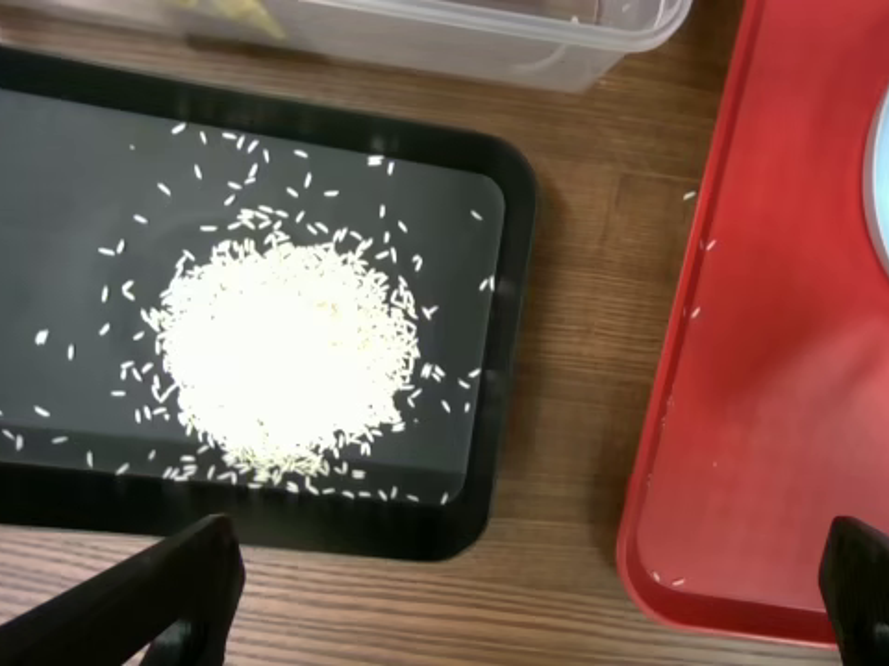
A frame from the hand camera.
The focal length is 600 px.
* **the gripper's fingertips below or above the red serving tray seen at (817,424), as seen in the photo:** Below
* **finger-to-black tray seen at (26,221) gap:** 29.0 centimetres
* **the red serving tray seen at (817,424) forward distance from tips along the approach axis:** 20.1 centimetres
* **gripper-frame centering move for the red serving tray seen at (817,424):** Right 15.4 centimetres and down 11.5 centimetres
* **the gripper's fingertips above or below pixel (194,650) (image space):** Above
